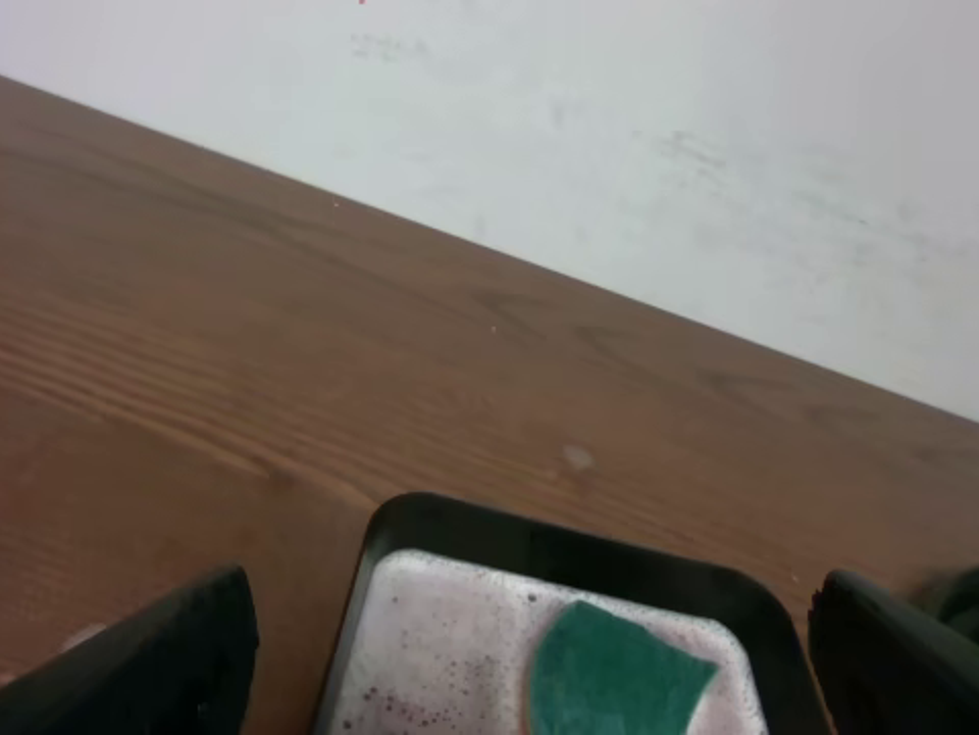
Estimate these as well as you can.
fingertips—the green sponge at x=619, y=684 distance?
17.6 cm.
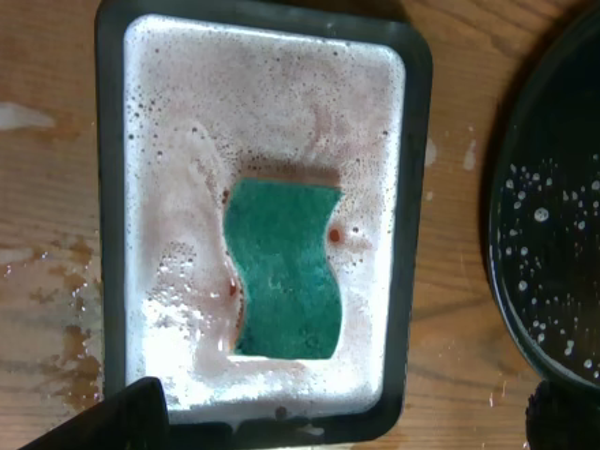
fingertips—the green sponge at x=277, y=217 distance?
18.9 cm.
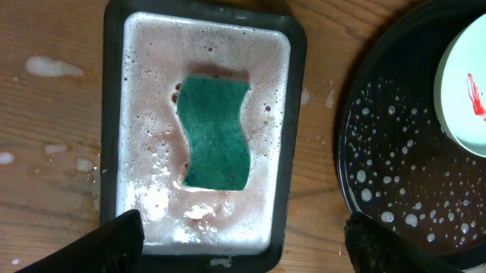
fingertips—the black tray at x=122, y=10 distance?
23.4 cm.
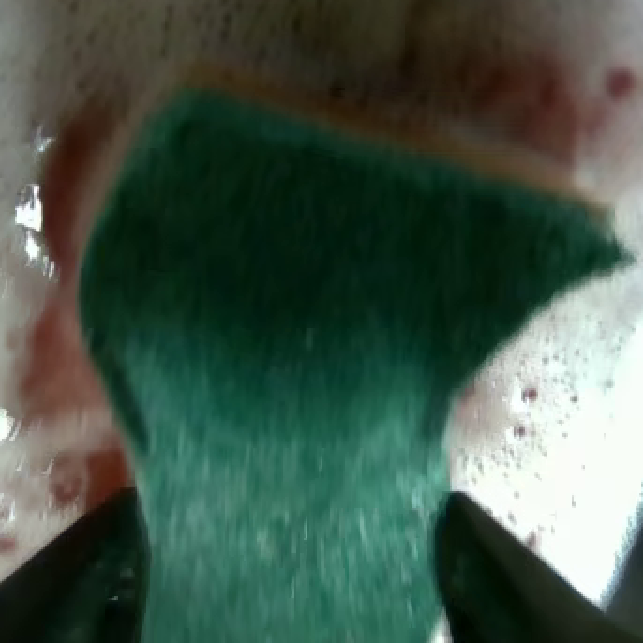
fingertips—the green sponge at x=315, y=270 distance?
4.2 cm.
